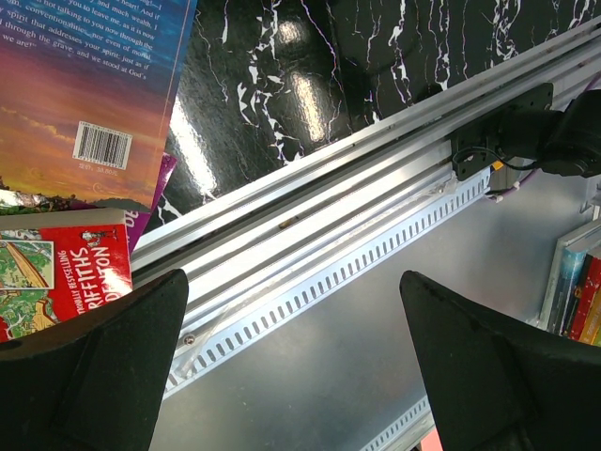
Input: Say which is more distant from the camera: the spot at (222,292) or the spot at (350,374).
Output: The spot at (350,374), it's more distant.
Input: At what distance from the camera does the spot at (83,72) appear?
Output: The spot at (83,72) sits about 214 mm away.
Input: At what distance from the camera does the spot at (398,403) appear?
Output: Looks like 603 mm.
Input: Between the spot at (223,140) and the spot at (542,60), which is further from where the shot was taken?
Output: Farther: the spot at (542,60)
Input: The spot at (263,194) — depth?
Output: 355 mm or so.
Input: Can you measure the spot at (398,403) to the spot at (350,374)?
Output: Straight line: 156 mm.
